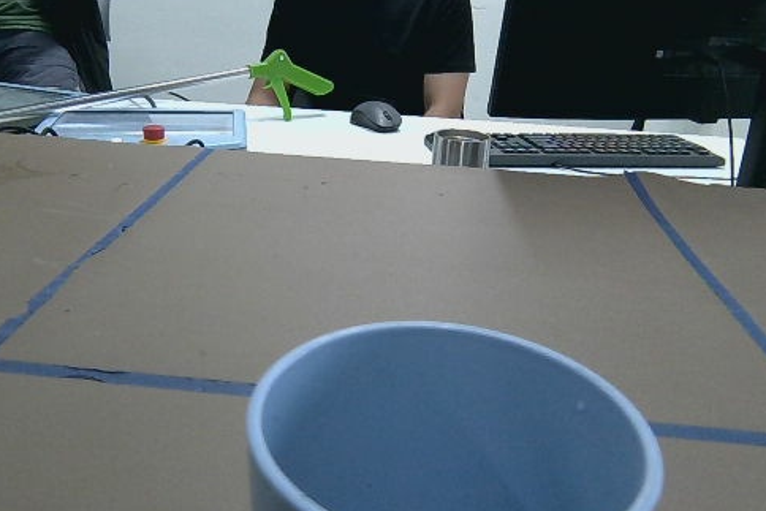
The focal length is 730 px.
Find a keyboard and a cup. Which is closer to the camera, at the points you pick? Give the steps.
Keyboard: pixel (527, 149), depth ~ 111.3 cm
Cup: pixel (450, 476), depth ~ 18.7 cm
Comparison: 18.7 < 111.3
Closer: cup
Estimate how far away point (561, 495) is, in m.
0.169
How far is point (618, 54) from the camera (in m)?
0.746
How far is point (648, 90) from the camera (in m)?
0.772
